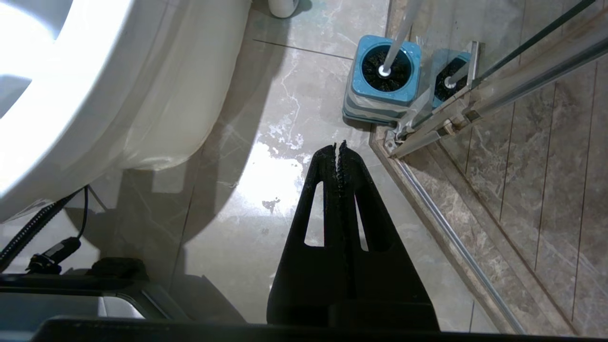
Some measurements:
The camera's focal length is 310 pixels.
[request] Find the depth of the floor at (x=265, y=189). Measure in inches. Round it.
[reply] around 23 inches
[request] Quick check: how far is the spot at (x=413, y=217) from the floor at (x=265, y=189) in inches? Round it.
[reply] around 12 inches
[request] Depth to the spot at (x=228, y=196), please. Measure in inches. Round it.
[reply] around 23 inches
